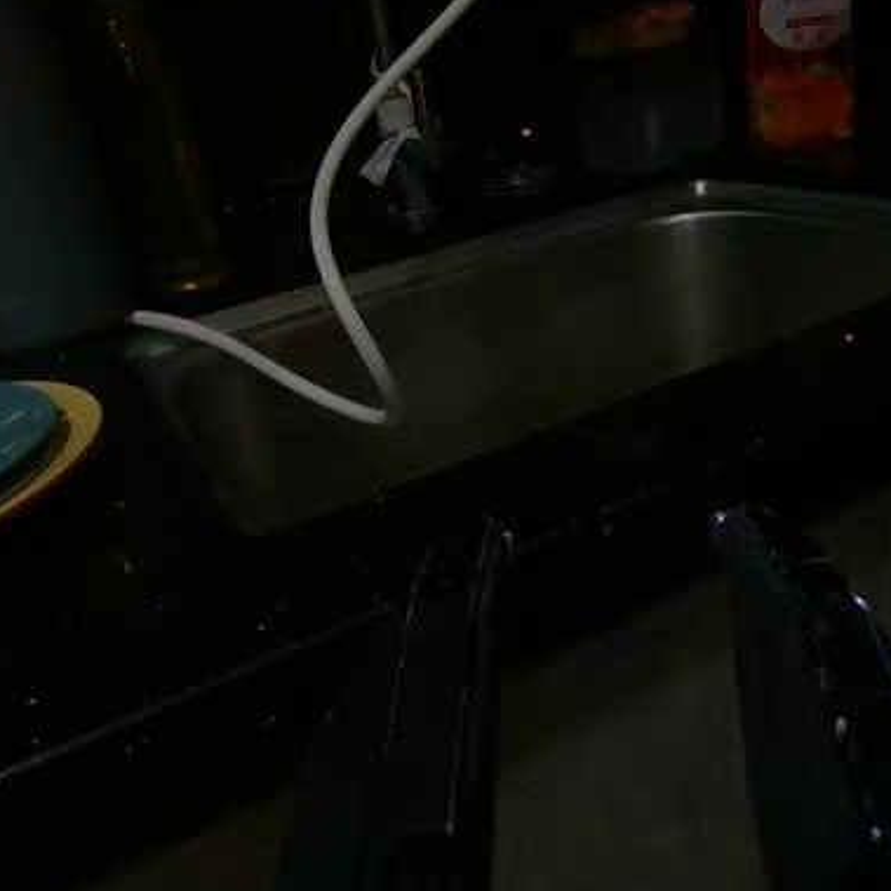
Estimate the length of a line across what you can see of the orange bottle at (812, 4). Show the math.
Actual size ≈ 8.3 cm
Edges: (748, 4), (849, 4)
Size in the image = 849 - 748 = 101 px
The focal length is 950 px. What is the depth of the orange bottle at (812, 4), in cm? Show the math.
Depth = focal length · actual size / size in the image = 950 · 8.3 / 101 = 78.1 cm
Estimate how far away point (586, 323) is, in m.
0.816
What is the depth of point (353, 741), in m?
0.072
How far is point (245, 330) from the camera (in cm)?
67.8
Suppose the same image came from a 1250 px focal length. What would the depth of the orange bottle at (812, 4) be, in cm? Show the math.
Depth = focal length · actual size / size in the image = 1250 · 8.3 / 101 = 102.7 cm
